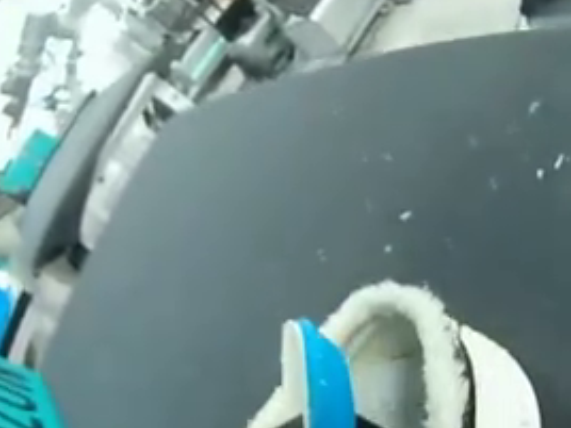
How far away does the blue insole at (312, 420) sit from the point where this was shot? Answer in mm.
Around 93 mm.
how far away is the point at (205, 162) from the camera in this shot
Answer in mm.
It's 431 mm away.
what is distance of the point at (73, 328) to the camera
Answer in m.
0.483 m, roughly.
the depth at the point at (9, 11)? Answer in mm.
3689 mm.
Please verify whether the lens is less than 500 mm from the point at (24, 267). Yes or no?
No
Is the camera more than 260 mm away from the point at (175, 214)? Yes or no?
Yes
